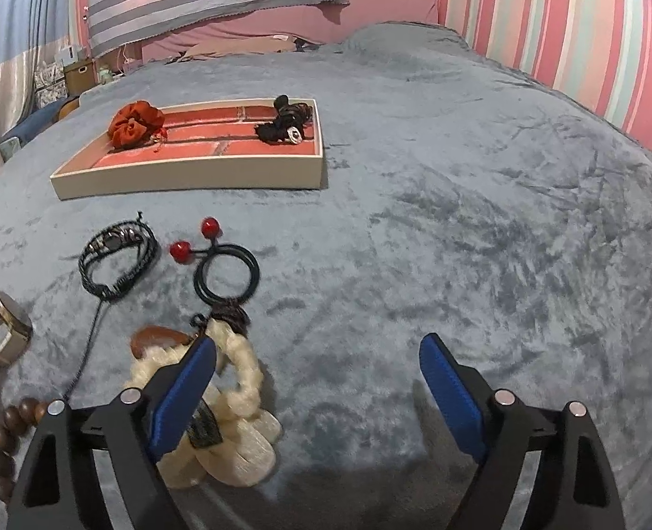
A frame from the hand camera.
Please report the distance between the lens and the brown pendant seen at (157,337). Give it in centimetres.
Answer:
Looks like 14.5 cm.
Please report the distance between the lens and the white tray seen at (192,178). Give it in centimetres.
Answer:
Looks like 24.9 cm.
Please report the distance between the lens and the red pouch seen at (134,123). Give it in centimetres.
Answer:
Looks like 32.7 cm.
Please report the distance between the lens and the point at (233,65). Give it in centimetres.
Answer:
Looks like 89.5 cm.
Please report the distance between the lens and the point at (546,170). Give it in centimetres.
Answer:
Looks like 29.1 cm.
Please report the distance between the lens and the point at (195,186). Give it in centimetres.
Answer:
Looks like 25.7 cm.
